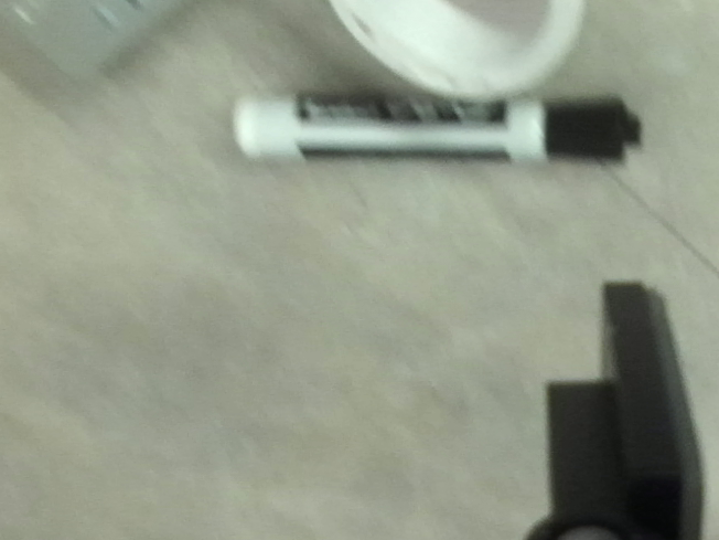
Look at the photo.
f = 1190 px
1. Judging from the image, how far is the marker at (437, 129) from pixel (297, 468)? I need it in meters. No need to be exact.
0.21m
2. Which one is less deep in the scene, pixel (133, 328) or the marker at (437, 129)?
the marker at (437, 129)
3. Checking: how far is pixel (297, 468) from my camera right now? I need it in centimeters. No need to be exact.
51cm
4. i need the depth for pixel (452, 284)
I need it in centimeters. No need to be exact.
42cm
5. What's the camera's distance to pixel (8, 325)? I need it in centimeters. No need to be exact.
49cm
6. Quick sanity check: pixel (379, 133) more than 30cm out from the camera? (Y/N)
Y
